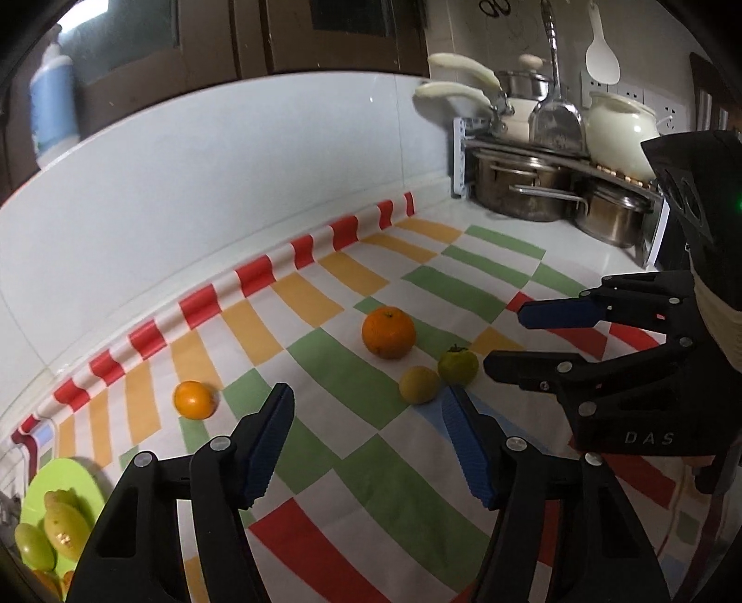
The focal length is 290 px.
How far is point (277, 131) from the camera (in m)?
0.264
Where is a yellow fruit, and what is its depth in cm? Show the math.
Pixel: (418, 383)
Endpoints: (404, 400), (434, 370)
Apparent span = sqrt((434 - 404)**2 + (400 - 370)**2) = 42 px
True span ~ 2.8 cm
Distance = focal length * true span / apparent span = 290 * 2.8 / 42 = 19.3 cm
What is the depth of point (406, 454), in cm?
16.0
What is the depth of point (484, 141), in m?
0.395
